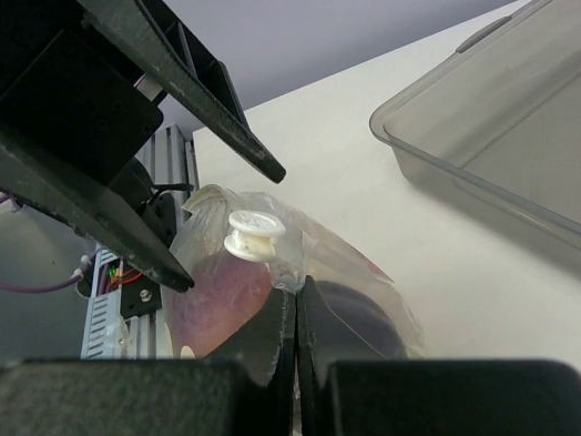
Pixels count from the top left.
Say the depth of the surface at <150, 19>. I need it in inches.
Its depth is about 5.1 in.
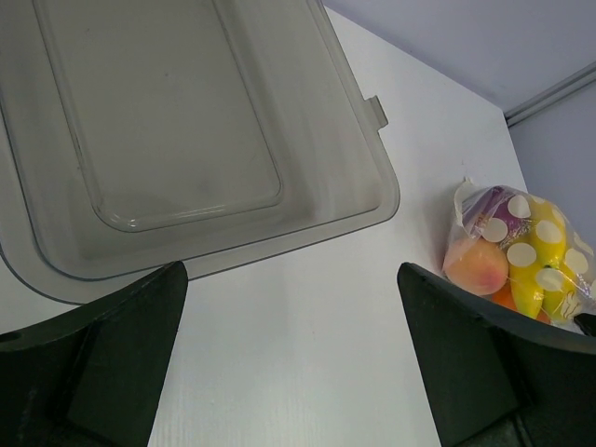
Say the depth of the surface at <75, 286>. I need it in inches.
Its depth is about 7.2 in.
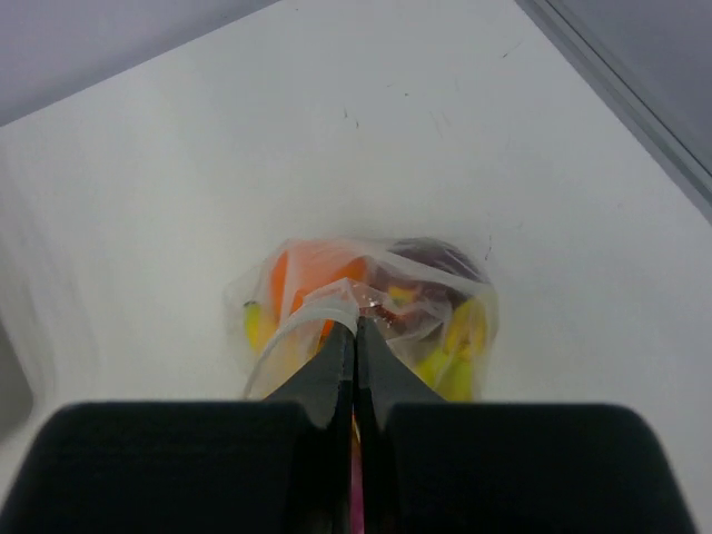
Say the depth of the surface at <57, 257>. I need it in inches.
Its depth is about 17.4 in.
